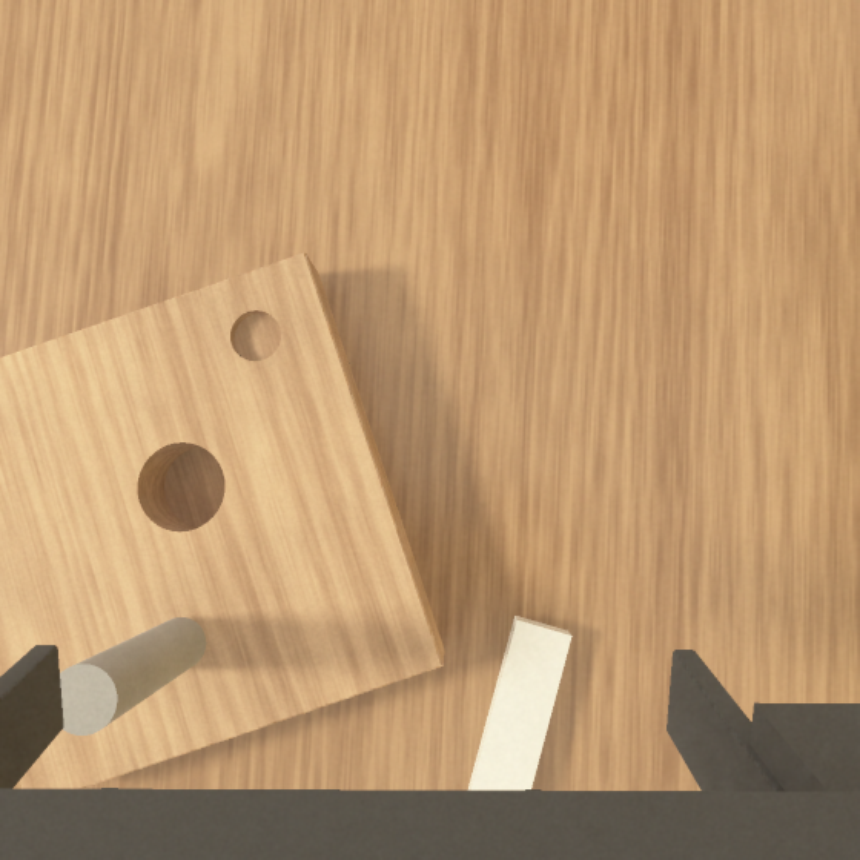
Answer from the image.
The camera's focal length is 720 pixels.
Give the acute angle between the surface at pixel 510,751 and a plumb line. 90°
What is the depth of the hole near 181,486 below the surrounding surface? 0.019 m
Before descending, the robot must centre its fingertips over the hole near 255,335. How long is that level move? 0.084 m
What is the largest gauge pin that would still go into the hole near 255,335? 0.014 m
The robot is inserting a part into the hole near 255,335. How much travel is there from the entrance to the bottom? 0.004 m
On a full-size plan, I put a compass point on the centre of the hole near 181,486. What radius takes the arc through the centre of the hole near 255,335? 0.046 m
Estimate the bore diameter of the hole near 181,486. 0.024 m
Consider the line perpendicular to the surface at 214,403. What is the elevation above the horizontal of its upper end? 90°
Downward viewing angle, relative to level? 85°
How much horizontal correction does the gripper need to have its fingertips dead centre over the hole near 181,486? 0.069 m
